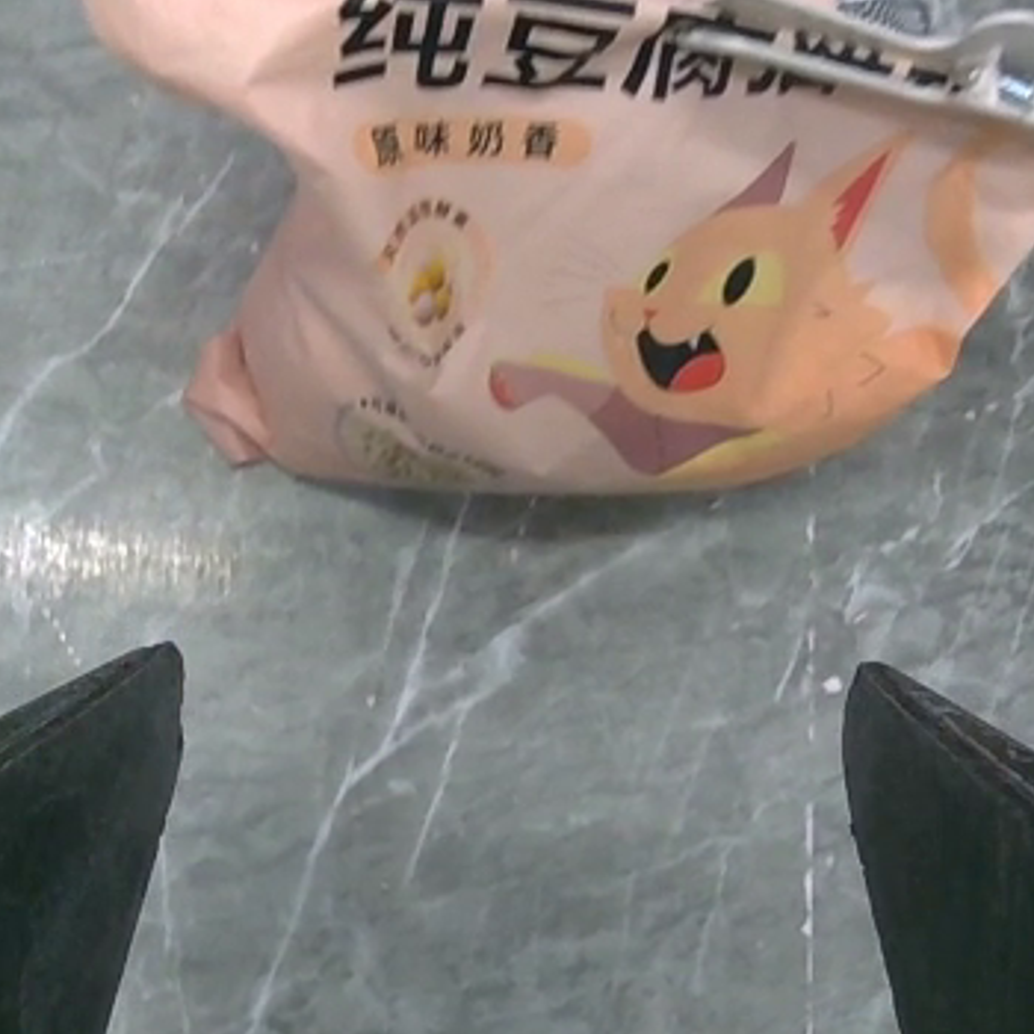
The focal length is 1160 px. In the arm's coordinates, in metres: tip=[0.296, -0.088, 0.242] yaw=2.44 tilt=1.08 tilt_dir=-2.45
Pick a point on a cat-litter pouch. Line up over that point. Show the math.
Cat-litter pouch: pixel (642, 223)
Where the gripper would land: (320, 714)
Offset right in the picture ≈ 0.055 m
Offset up in the picture ≈ 0.112 m
Picture right, in the arm's axes = (cos(yaw), sin(yaw)) = (cos(2.44), sin(2.44)) = (-0.764, 0.645)
Picture up, in the arm's axes = (-sin(yaw), cos(yaw)) = (-0.645, -0.764)
Move = offset right · picture right + offset up · picture up = 0.055 · (-0.764, 0.645) + 0.112 · (-0.645, -0.764) = (-0.114, -0.050) m
Goal = tip + move = (0.296, -0.088) + (-0.114, -0.050) = (0.182, -0.138) m
Distance to move = √((-0.114)² + (-0.050)²) = 0.124 m
Lined up before moving (within 0.02 m)? 0.124 ≥ 0.02, so no
